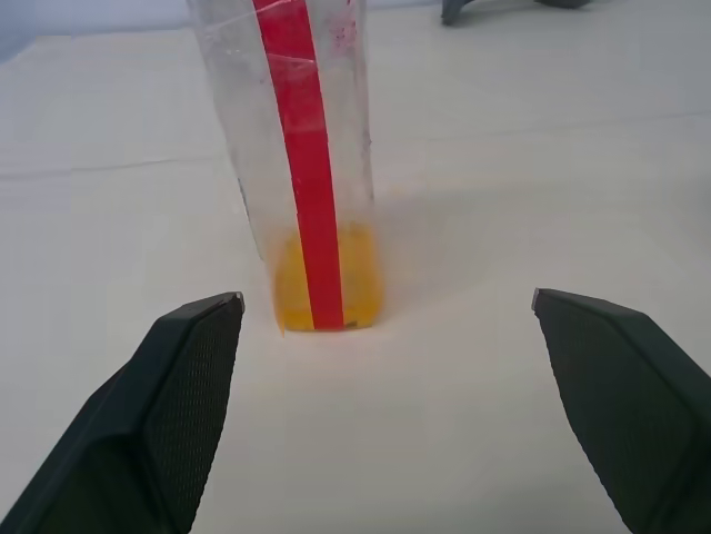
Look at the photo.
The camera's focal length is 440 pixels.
From this vantage point, how far off is point (159, 398)? Answer in cm. Round it. 6 cm
From this vantage point, how far off is point (208, 432)? Answer in cm. Round it. 8 cm
From this vantage point, how far off is point (657, 402)? Answer in cm. Round it. 6 cm
From this vantage point, how far off is point (657, 465)? Answer in cm. Round it. 6 cm
From this vantage point, how far off is point (603, 364)? Answer in cm. Round it. 8 cm
